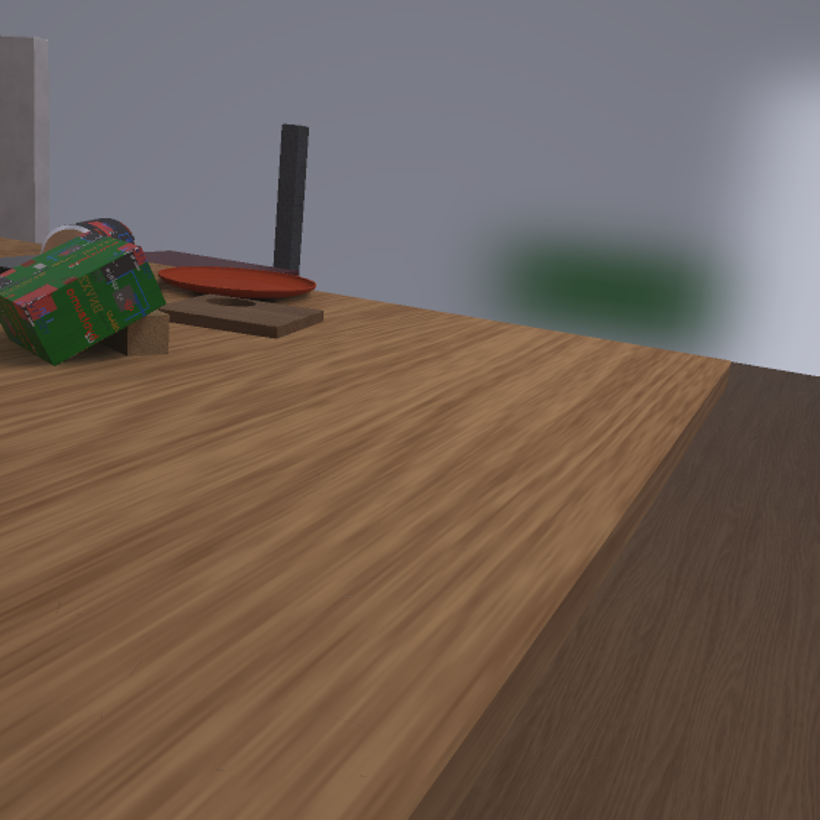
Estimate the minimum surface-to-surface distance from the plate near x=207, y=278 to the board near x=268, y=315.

About 0.029 m.

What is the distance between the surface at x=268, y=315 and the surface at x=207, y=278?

About 0.278 m.

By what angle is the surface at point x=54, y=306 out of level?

About 90°.

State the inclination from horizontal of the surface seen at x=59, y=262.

About 27°.

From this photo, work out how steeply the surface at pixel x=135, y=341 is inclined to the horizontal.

About 90°.

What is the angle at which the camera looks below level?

About 15°.

